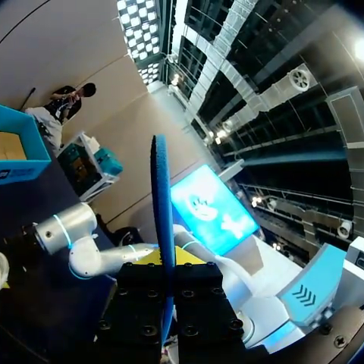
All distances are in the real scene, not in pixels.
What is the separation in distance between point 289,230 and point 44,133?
757.4cm

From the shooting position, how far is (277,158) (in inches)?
158.89

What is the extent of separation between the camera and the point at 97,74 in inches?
66.38

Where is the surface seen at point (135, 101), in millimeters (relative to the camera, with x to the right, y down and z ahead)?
(-750, -1346, 2339)

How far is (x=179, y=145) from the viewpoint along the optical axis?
2.31m

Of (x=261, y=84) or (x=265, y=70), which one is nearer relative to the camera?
(x=265, y=70)

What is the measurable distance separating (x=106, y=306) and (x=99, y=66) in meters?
2.57

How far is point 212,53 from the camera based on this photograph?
2.77 metres

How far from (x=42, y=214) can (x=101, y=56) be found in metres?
2.13

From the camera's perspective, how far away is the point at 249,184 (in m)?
6.29

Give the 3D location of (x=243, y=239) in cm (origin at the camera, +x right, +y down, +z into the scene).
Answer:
(66.2, 60.6, 153.2)

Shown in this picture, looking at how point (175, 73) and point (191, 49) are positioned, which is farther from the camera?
point (175, 73)

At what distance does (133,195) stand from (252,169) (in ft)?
16.11

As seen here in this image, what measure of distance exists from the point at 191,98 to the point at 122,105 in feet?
11.42

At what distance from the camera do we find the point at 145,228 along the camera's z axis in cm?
213.1

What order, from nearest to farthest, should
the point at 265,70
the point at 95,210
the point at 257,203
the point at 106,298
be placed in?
the point at 106,298, the point at 95,210, the point at 265,70, the point at 257,203

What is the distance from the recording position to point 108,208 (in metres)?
2.14

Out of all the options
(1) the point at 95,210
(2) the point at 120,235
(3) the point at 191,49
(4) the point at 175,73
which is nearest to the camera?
(2) the point at 120,235

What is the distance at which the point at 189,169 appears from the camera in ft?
7.41

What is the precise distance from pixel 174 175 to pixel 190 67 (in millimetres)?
4002

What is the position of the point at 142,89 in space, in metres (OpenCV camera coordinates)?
(-0.635, -1.540, 2.297)

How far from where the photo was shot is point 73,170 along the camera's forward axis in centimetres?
172.3

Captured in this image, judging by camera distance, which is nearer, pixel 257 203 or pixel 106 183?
pixel 106 183
